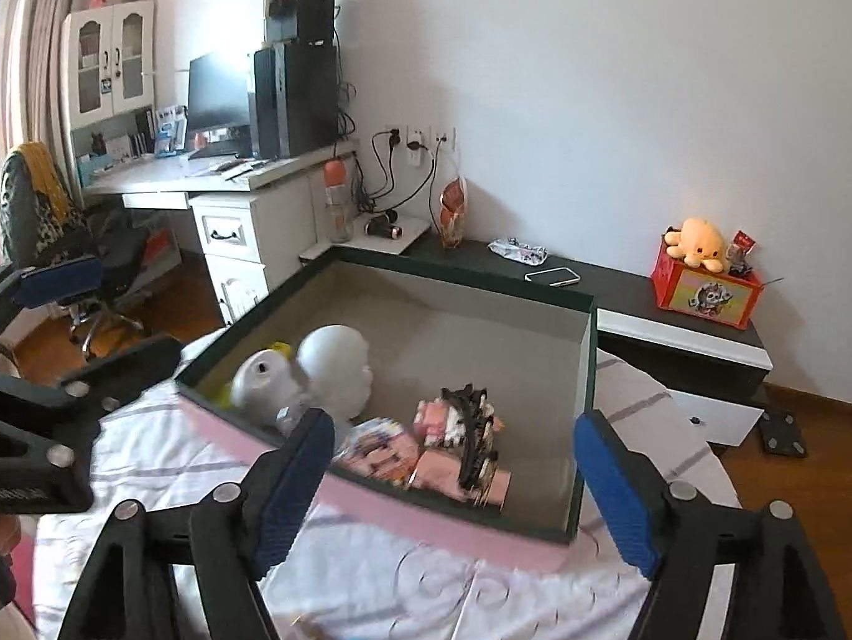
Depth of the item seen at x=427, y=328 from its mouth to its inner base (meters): 0.05 m
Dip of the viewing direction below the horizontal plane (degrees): 36 deg
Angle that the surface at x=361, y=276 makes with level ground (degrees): 77 deg
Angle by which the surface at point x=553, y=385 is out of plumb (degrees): 89 deg
